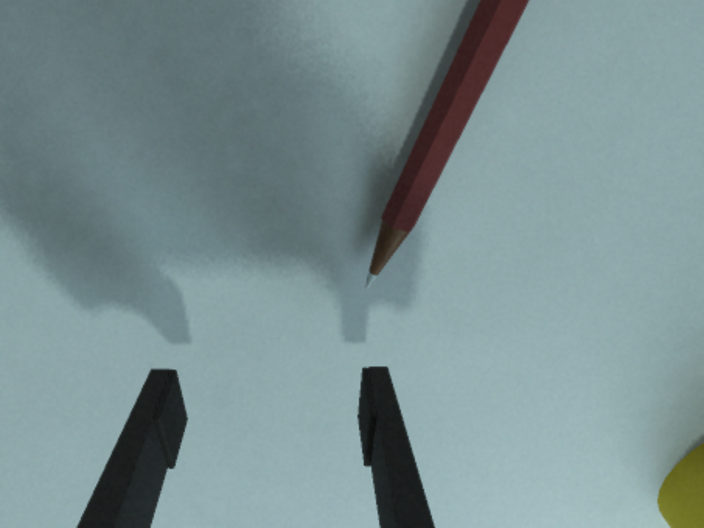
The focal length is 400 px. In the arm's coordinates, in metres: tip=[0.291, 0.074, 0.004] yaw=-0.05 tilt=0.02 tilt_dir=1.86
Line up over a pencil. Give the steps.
Pencil: at (463, 84)
Going straight down, the gripper lands at: (276, 337)
Error right in the image ≈ 0.045 m
Error up in the image ≈ 0.083 m
Image right, in the arm's axes = (cos(yaw), sin(yaw)) = (cos(-0.05), sin(-0.05)) = (0.999, -0.050)
Image up, in the arm's axes = (-sin(yaw), cos(yaw)) = (0.050, 0.999)
Move = error right · image right + error up · image up = 0.045 · (0.999, -0.050) + 0.083 · (0.050, 0.999) = (0.049, 0.081) m
Goal = tip + move = (0.291, 0.074) + (0.049, 0.081) = (0.340, 0.155) m
Length of the move = √(0.049² + 0.081²) = 0.095 m
Lined up to begin with (within 0.02 m)? 0.095 ≥ 0.02, so no
